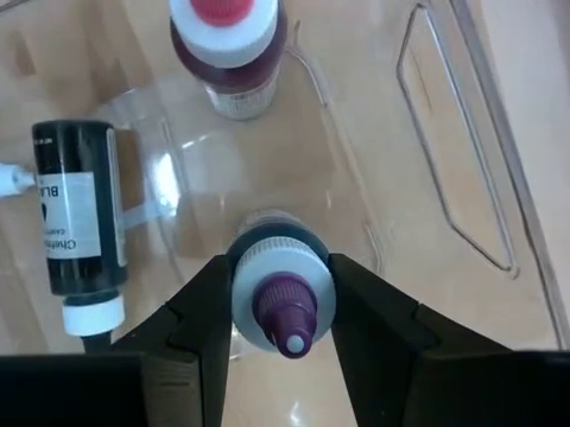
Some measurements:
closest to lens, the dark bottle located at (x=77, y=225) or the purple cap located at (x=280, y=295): purple cap
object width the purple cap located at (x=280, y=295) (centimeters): 1.4
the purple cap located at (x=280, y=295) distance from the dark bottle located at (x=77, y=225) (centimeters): 11.4
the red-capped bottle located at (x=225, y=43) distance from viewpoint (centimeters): 9.6
